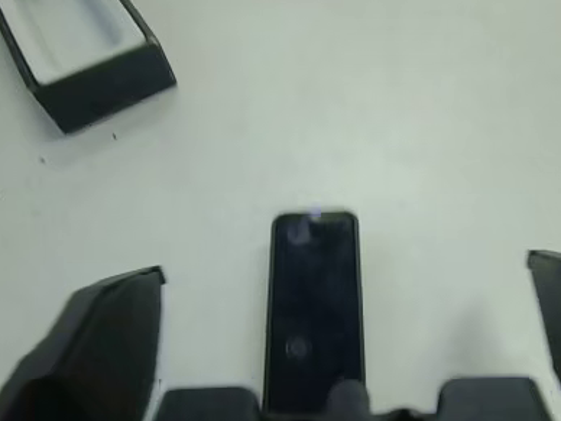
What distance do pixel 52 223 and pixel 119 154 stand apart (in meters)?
0.036

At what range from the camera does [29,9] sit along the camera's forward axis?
242 millimetres

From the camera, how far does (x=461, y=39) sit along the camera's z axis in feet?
0.659

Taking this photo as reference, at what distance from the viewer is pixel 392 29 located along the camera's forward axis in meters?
0.209

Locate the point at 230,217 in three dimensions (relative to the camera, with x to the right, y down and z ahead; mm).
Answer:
(-18, 3, 166)

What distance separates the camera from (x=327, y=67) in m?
0.202

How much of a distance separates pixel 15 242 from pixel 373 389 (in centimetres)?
13.8

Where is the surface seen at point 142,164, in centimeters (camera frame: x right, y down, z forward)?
(-5.3, -1.7, 18.5)

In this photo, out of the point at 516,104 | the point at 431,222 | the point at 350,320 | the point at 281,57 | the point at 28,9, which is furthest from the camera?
the point at 28,9

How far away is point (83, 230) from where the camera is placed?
17.1 cm

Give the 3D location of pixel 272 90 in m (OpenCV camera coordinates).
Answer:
(-0.002, -0.050, 0.198)

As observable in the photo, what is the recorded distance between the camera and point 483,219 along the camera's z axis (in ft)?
0.489

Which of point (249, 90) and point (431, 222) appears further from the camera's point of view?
point (249, 90)

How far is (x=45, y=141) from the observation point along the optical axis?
0.654 feet

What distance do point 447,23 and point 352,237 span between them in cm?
12.8

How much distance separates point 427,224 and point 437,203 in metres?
0.010

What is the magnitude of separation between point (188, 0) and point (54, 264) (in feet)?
0.468

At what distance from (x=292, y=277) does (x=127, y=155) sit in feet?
0.298

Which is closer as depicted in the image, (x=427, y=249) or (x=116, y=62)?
(x=427, y=249)

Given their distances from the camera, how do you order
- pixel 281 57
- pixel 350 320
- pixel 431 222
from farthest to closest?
pixel 281 57 > pixel 431 222 > pixel 350 320

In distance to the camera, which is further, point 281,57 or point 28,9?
point 28,9

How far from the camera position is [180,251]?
0.161 metres

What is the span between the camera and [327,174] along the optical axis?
0.558 feet
